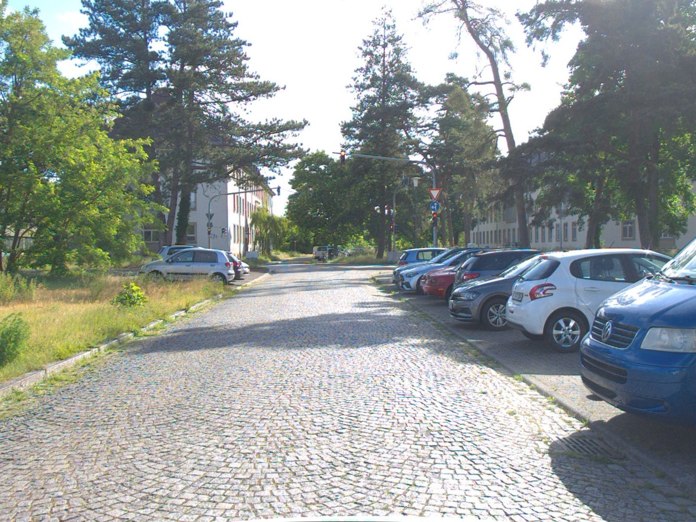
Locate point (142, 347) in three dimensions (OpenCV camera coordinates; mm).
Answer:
(-3368, 1353, 11441)

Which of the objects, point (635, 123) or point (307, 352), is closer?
point (307, 352)

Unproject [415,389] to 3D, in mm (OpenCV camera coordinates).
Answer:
(732, 1323, 7604)

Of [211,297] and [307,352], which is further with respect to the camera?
[211,297]

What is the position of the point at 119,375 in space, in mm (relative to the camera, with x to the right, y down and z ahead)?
(-2858, 1364, 8775)

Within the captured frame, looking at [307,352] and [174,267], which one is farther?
[174,267]

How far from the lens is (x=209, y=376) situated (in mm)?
8459

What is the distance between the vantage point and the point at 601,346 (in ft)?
20.2

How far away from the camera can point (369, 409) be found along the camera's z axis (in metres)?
6.83

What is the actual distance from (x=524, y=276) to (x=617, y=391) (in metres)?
5.73

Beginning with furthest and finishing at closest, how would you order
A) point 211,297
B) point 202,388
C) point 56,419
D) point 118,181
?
point 118,181 → point 211,297 → point 202,388 → point 56,419

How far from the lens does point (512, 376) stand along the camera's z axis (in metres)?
8.92

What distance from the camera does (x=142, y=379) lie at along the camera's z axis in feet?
27.2

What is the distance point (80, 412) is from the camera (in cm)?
674

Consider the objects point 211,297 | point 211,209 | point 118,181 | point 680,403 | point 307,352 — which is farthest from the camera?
point 211,209

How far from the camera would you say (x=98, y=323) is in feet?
41.9

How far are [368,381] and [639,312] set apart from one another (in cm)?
319

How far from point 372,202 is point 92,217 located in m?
45.8

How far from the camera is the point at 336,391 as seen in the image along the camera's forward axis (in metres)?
7.54

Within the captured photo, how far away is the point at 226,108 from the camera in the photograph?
51669mm

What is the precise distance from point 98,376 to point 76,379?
1.05 ft

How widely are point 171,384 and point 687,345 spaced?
5.33 meters

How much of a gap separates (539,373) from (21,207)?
939 inches
